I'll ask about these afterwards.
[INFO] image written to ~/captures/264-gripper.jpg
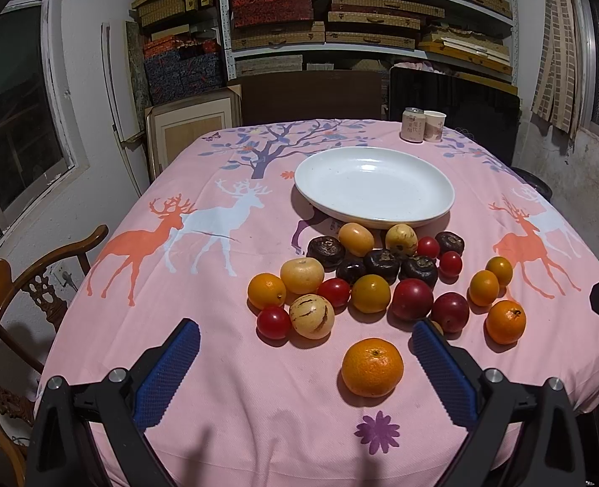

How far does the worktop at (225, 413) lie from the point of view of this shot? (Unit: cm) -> 16.3 centimetres.
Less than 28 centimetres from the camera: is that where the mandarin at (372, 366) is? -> Yes.
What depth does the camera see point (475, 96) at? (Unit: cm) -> 113.8 centimetres.
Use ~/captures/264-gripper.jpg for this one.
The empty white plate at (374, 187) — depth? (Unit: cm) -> 41.2 centimetres.
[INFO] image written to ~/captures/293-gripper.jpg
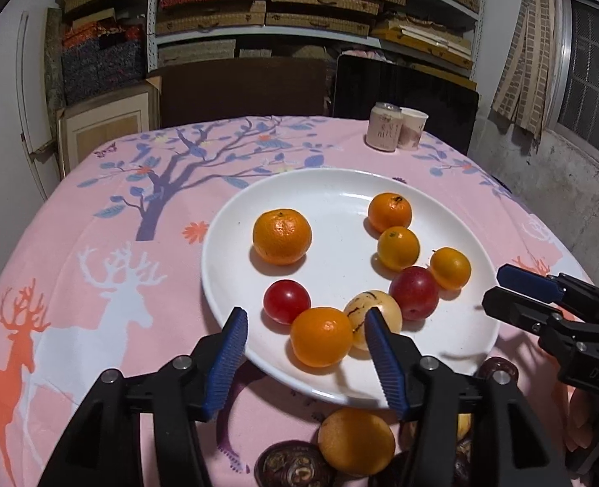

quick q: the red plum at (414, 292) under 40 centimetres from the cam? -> Yes.
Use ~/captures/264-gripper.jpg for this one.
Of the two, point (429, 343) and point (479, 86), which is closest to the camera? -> Point (429, 343).
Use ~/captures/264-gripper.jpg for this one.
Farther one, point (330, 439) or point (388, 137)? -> Point (388, 137).
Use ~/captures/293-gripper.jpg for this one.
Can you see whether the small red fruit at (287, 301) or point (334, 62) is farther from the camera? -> Point (334, 62).
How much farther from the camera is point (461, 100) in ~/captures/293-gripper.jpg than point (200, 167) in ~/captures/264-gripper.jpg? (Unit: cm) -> 66.8 centimetres.
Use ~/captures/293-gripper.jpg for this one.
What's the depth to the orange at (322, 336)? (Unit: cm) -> 13.6 centimetres.
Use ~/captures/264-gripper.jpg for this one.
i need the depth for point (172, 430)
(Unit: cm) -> 14.7 centimetres.
